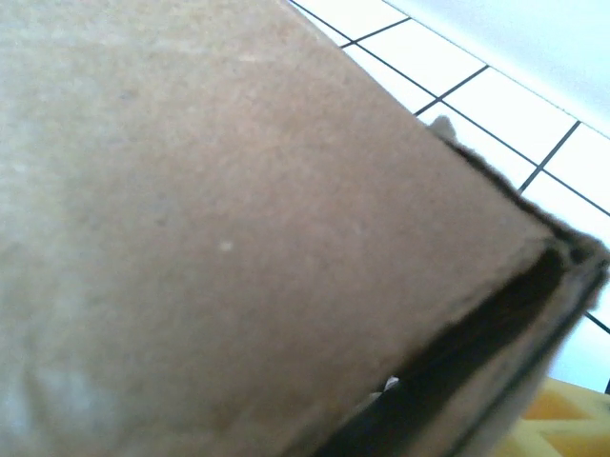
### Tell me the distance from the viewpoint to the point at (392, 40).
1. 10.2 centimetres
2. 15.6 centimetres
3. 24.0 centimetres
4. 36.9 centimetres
4

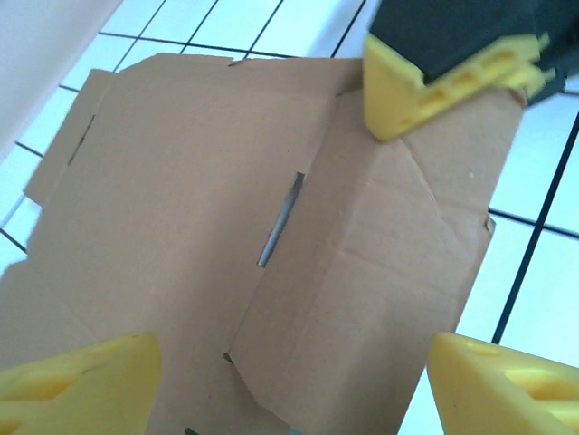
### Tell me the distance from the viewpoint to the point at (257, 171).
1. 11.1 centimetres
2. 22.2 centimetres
2

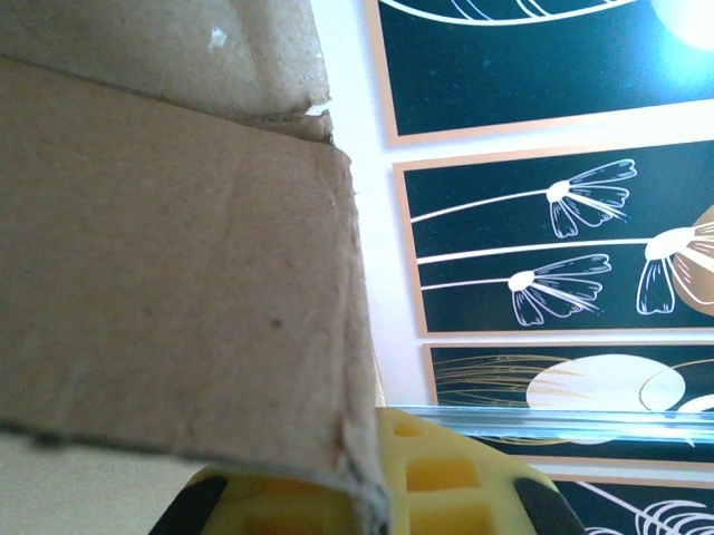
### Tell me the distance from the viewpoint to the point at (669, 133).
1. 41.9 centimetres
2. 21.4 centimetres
1

